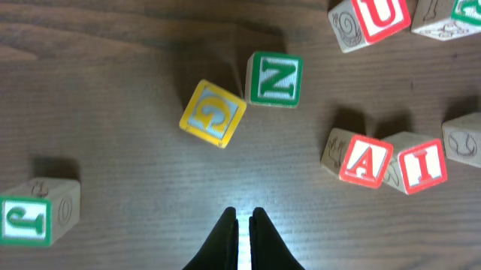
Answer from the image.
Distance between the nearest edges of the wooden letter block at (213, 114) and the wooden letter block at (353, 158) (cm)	6.7
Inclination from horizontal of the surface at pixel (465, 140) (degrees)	87
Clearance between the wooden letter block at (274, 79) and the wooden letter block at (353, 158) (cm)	3.9
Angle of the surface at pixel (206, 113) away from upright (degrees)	89
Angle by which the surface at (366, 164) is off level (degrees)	1
